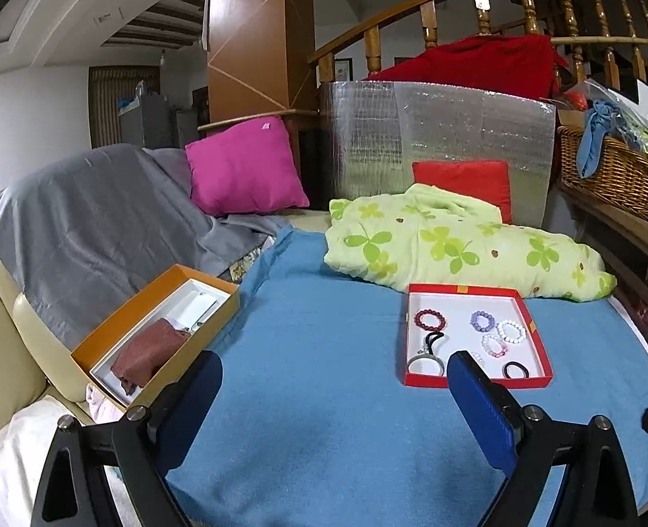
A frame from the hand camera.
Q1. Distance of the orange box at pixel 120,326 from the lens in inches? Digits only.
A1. 18.6

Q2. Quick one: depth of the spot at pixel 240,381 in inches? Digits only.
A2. 17.1

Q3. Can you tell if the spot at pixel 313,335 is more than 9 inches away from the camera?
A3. yep

